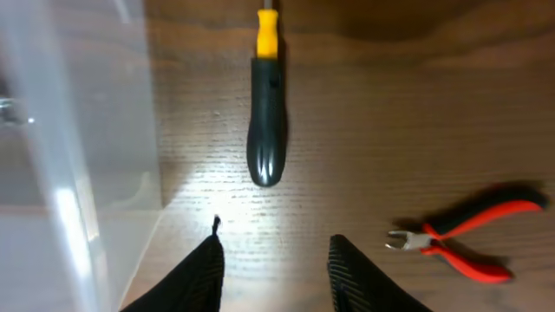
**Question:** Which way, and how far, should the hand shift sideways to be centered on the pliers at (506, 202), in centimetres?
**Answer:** 15.8 cm to the right or so.

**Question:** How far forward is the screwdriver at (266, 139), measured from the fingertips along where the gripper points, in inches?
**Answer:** 3.1 in.

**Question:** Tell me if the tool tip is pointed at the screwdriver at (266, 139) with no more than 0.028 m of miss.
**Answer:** yes

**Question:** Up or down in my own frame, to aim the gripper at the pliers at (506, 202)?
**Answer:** The gripper should go down.

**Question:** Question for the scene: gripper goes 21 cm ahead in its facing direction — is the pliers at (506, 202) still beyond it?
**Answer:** no

